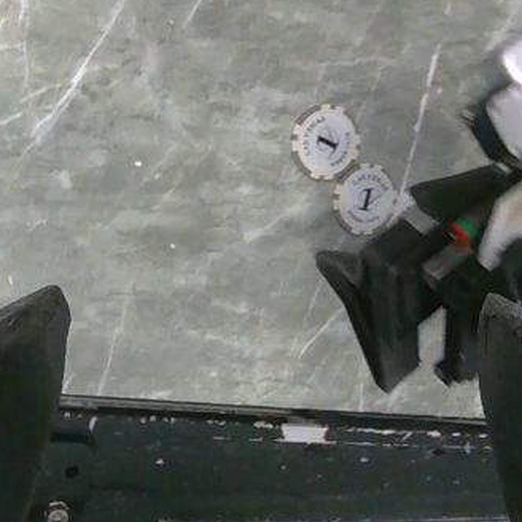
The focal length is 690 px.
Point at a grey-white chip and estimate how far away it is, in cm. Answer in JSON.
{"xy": [328, 139], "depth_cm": 36.5}
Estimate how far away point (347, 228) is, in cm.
38.1
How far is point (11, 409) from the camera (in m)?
0.118
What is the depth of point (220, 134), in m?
0.343
